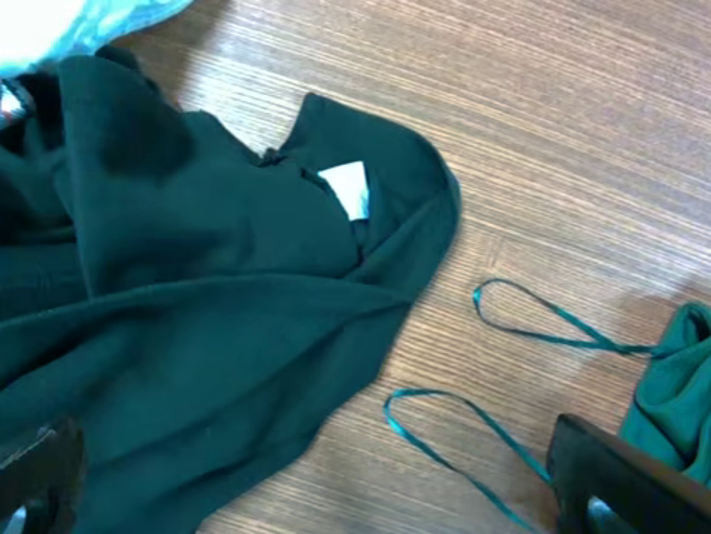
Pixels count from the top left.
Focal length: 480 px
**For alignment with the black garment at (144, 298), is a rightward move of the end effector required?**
No.

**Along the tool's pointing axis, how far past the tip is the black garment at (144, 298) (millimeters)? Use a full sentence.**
The fingertips would draw even with the black garment at (144, 298) after a forward move of 77 millimeters.

